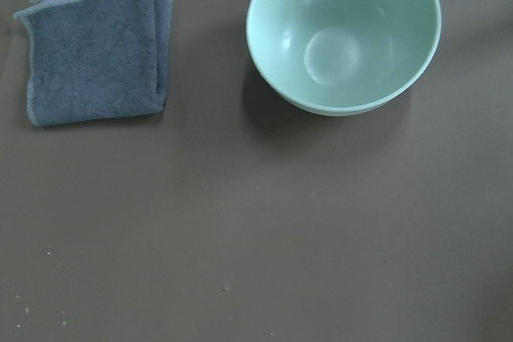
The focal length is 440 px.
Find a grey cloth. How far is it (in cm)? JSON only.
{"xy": [99, 38], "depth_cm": 39.3}
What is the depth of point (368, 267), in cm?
33.3
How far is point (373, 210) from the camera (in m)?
0.34
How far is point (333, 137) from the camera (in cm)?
35.2
